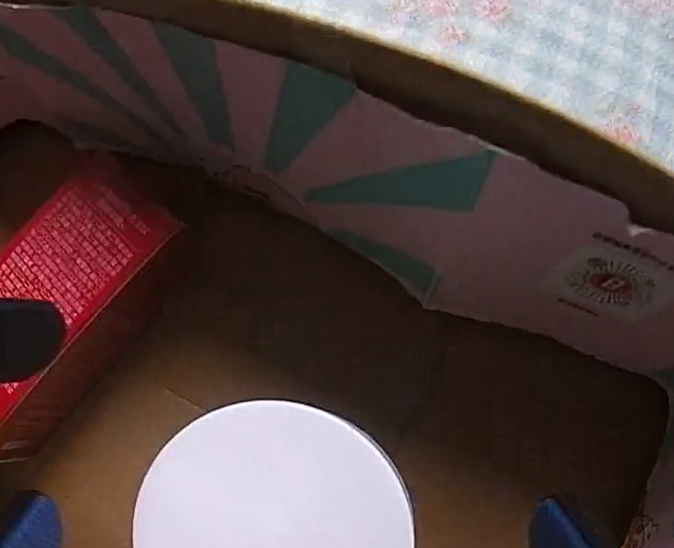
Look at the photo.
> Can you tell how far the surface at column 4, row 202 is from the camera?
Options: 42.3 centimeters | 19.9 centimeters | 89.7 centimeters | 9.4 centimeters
19.9 centimeters
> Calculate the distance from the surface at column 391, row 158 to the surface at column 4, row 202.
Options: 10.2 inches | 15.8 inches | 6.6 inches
6.6 inches
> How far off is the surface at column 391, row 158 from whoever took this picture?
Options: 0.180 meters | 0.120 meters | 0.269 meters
0.120 meters
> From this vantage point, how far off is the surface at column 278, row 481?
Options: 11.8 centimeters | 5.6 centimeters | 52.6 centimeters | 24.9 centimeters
11.8 centimeters
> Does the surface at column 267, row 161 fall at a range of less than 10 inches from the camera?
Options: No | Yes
Yes
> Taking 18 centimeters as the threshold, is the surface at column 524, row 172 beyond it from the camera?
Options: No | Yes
No
